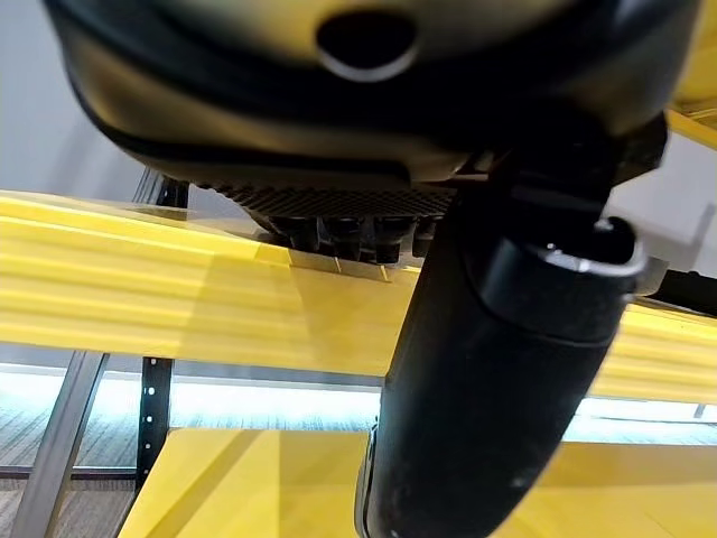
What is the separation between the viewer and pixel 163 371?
678 mm

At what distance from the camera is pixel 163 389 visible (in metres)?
0.686

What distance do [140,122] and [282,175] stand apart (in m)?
0.022

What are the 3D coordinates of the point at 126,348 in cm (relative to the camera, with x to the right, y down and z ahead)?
(-9.8, 2.6, 13.5)

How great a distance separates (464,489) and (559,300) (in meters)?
0.042

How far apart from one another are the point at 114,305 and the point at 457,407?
130 mm

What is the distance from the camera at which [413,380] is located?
2.72 inches

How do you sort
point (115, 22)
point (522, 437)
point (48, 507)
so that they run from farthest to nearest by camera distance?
point (48, 507) → point (522, 437) → point (115, 22)

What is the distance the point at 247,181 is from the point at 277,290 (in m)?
0.071

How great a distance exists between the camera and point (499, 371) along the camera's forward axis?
2.24 inches

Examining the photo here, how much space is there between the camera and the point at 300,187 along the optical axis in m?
0.067

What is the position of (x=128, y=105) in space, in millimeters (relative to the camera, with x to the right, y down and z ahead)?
(-35, -25, 48)

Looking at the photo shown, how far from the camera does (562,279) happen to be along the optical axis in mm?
51

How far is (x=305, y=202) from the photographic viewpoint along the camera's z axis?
7.9 cm

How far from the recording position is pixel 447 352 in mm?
61

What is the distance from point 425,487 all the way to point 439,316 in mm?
36

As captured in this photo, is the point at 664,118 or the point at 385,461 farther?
the point at 385,461

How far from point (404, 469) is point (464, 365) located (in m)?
0.029

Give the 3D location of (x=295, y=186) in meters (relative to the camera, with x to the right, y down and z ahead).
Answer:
(-0.015, -0.019, 0.066)

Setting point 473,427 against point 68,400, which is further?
point 68,400

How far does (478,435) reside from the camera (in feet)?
0.202

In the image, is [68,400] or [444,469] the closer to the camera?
[444,469]

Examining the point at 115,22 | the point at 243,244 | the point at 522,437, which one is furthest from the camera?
the point at 243,244
